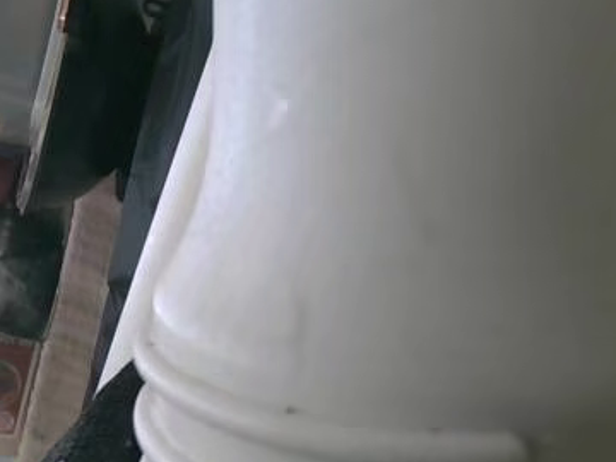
So how far away from us is the spot at pixel column 305, row 16 in this picture?
1) 0.132 m
2) 0.192 m
3) 0.063 m
4) 0.091 m

3)

Determine whether the spot at pixel column 574, row 363 or the spot at pixel column 48, row 189 is closer to the camera.
1) the spot at pixel column 574, row 363
2) the spot at pixel column 48, row 189

1)

Camera distance of the spot at pixel column 252, row 243?
1) 0.066 m
2) 0.037 m
3) 0.012 m
4) 0.021 m

1)

How much distance separates the camera from the spot at pixel column 351, row 308?
1) 0.026 m
2) 0.040 m
3) 0.060 m

3)

i need the depth for the spot at pixel column 421, row 408
1) 0.057 m
2) 0.140 m
3) 0.089 m

1)

